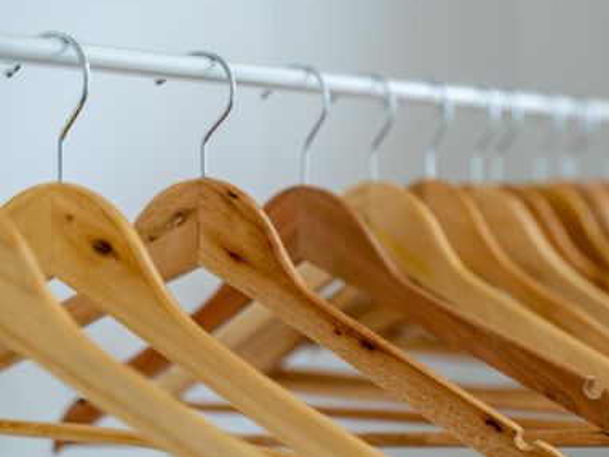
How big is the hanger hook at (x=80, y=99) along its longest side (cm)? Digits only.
7.5
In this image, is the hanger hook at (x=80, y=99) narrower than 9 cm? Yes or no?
yes
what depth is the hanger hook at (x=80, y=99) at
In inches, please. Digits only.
44.9
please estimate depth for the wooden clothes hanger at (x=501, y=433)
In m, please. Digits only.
1.081
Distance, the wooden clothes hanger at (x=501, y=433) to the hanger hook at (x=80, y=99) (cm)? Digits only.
28.9
